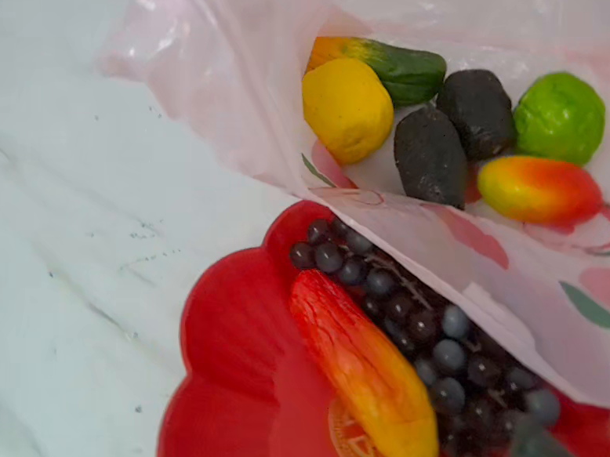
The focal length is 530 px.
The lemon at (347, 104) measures 0.061 meters across.
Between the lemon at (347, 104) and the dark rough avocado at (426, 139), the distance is 0.063 meters.
